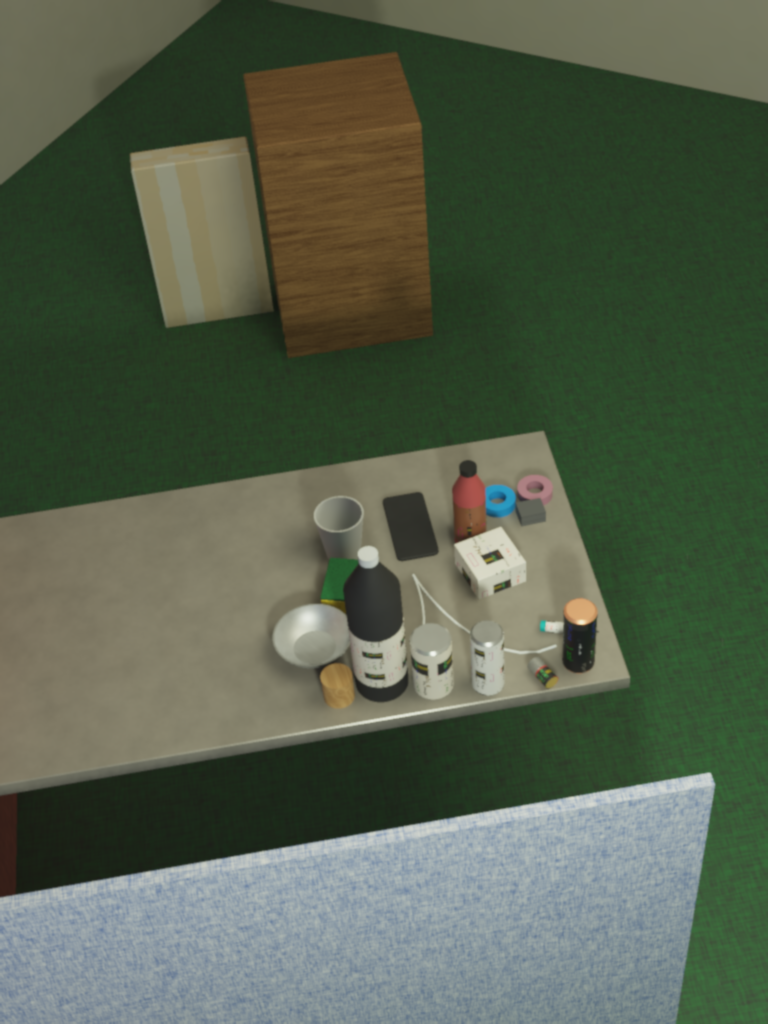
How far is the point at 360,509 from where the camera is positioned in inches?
101.91

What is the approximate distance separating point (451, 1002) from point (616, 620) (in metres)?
1.275

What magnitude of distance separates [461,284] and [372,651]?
2.234 meters

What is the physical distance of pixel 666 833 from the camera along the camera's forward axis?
209.9 cm

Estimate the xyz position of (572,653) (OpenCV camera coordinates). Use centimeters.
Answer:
(30.3, 22.8, 238.9)

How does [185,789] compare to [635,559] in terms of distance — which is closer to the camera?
[185,789]

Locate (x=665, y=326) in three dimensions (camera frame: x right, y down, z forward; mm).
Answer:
(788, -519, 4160)

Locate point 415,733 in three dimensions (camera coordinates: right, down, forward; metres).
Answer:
(0.069, 0.486, 3.258)

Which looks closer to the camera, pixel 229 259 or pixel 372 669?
pixel 372 669

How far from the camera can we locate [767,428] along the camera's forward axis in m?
3.848

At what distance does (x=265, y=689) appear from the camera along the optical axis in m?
2.447

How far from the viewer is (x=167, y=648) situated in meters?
2.522

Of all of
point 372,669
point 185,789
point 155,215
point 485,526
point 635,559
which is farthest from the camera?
point 155,215

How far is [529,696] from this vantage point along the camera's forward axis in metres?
2.409

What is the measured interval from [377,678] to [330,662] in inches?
4.08

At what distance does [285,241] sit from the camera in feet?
12.767

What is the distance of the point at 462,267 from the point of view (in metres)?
4.412

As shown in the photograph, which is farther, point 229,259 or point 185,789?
point 229,259

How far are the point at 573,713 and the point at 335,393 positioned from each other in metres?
1.231

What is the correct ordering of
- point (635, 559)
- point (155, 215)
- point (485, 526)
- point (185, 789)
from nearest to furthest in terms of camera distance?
point (485, 526)
point (185, 789)
point (635, 559)
point (155, 215)

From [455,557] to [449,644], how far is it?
0.955ft

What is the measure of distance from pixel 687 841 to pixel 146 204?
2522 mm

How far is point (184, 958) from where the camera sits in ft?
6.995
